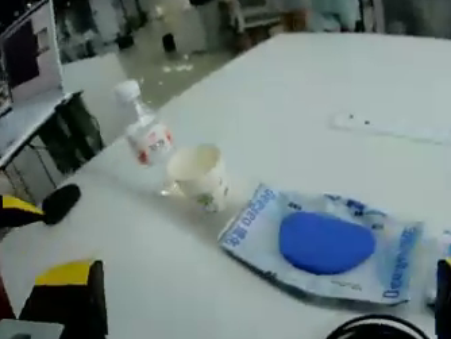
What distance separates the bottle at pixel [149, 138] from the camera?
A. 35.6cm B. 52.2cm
A
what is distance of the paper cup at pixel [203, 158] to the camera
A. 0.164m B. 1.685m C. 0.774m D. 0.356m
D
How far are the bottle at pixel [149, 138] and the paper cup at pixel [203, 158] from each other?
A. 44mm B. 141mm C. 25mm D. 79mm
D
